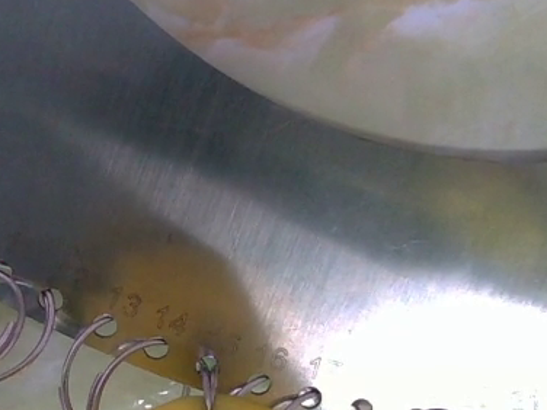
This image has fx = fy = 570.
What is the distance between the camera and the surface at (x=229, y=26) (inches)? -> Around 3.6 inches
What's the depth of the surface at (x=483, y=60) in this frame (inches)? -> Around 3.9 inches
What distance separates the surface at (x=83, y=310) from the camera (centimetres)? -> Around 9.5 centimetres
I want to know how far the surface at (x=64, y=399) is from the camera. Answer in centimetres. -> Around 10.1 centimetres
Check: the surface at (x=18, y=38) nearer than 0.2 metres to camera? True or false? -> True
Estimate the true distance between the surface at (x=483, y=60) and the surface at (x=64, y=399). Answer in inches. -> Around 3.7 inches
